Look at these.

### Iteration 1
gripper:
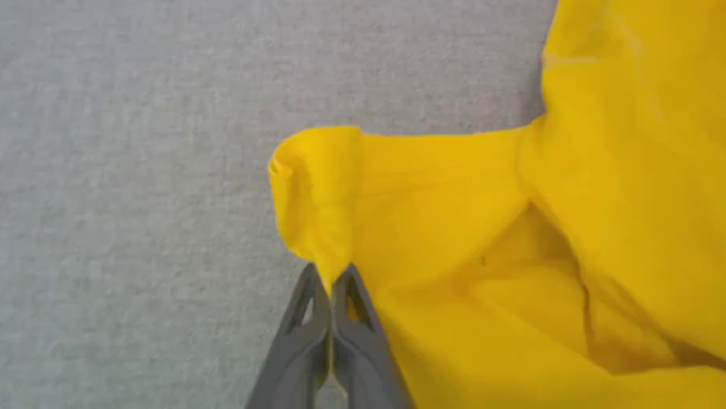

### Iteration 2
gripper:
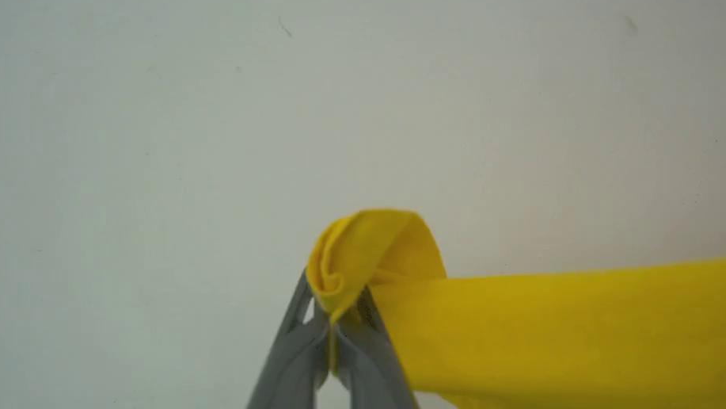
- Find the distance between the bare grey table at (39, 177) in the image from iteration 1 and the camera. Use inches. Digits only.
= 4.9
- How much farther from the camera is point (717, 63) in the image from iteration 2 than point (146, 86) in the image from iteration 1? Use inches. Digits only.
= 6.0
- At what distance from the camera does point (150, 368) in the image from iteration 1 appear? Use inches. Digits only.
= 4.3
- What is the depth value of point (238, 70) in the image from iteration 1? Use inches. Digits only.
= 5.9
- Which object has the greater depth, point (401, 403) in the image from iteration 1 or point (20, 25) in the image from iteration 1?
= point (20, 25) in the image from iteration 1
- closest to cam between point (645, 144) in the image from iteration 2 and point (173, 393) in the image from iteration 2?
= point (645, 144) in the image from iteration 2
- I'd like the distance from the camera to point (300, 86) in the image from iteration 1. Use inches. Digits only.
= 5.9
